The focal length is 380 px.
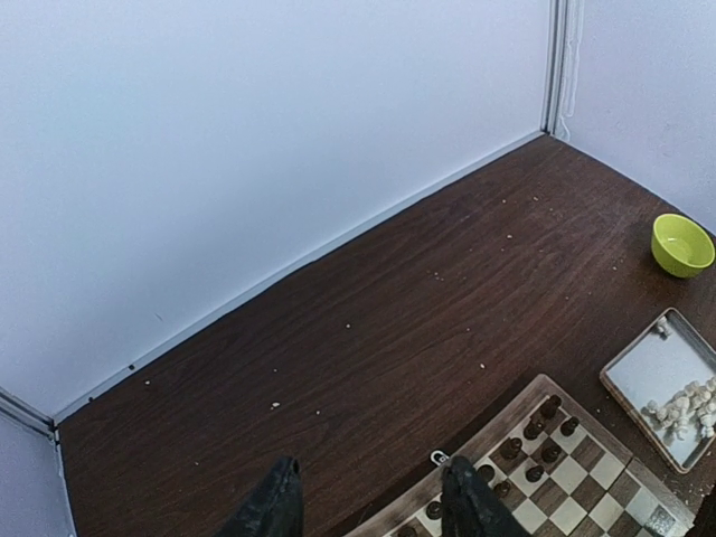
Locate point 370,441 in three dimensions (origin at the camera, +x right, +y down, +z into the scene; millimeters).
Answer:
(3, 177, 387)

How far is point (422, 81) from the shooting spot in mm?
526

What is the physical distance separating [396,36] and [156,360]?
588mm

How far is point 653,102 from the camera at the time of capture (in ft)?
1.714

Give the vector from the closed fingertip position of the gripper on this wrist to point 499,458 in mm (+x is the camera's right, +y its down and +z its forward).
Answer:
(129, 124, 237)

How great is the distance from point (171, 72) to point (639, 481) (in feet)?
2.152

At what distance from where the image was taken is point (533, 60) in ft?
2.053

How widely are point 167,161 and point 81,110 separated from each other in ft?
0.410

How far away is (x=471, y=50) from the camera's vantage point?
538mm

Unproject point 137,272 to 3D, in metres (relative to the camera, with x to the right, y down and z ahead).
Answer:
(-0.312, -0.010, 0.446)

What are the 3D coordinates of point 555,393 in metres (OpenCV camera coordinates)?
(0.203, 0.123, 0.361)

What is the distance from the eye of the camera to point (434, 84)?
1.780ft

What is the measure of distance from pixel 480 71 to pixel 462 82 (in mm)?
48

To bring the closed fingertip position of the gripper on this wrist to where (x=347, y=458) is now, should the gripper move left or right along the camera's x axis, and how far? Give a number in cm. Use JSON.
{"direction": "left", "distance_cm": 2.3}

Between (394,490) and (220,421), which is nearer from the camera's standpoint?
(394,490)

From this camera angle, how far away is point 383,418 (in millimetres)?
403

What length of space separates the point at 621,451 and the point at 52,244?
0.685m

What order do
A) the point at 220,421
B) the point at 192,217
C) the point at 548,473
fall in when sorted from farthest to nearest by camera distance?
the point at 192,217, the point at 220,421, the point at 548,473

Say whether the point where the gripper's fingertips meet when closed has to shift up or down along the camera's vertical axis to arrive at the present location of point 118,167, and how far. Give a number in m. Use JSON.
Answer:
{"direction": "up", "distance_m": 0.182}

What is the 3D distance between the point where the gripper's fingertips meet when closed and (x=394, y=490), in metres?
0.304

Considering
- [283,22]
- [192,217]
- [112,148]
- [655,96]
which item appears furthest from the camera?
[655,96]

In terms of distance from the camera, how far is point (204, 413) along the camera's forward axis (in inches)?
17.06

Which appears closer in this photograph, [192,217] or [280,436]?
[280,436]

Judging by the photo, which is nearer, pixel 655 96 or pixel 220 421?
pixel 220 421

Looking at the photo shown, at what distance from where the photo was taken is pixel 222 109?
1.292 feet

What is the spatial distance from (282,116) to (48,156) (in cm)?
29.2

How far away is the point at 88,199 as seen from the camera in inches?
13.91
